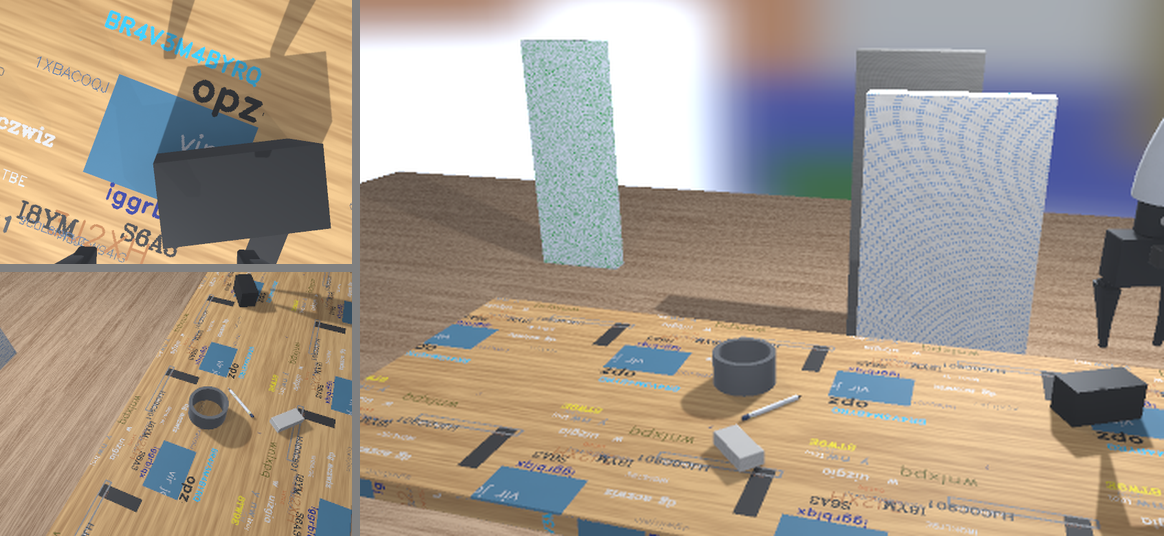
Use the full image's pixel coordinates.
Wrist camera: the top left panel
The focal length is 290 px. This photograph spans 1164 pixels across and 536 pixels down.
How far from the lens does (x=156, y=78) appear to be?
0.719 feet

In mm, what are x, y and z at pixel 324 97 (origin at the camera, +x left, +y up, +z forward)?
(-114, 27, 223)

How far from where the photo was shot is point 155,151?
0.727 ft

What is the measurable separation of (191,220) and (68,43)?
15.6cm

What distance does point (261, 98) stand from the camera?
0.22 metres

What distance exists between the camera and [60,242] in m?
0.22

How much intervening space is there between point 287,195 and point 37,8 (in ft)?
0.72

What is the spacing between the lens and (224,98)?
22.1 cm

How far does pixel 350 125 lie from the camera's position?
0.22 meters

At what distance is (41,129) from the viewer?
0.22 metres

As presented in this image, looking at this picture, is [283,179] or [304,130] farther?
[304,130]

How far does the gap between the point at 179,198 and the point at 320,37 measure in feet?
0.53

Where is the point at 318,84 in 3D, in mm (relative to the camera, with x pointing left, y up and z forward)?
(-109, 37, 222)

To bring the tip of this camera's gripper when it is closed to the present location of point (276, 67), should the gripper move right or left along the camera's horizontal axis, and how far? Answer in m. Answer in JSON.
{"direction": "right", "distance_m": 0.081}

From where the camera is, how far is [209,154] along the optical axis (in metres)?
0.18

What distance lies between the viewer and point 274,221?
17.4cm

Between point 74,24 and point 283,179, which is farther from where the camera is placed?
point 74,24

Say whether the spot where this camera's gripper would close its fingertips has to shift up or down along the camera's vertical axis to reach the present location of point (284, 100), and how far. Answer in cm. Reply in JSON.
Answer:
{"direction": "up", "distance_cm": 8.4}

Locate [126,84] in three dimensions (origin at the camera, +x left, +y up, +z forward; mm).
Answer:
(38, 36, 219)

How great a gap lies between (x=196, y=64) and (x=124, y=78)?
5.6cm

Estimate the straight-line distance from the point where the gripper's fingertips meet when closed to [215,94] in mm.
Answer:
127

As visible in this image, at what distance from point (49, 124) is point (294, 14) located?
0.20 meters

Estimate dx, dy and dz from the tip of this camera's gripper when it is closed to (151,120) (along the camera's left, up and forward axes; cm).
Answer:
(1.4, 6.8, 8.4)

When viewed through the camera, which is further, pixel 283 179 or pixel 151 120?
pixel 151 120

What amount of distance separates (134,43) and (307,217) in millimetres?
168
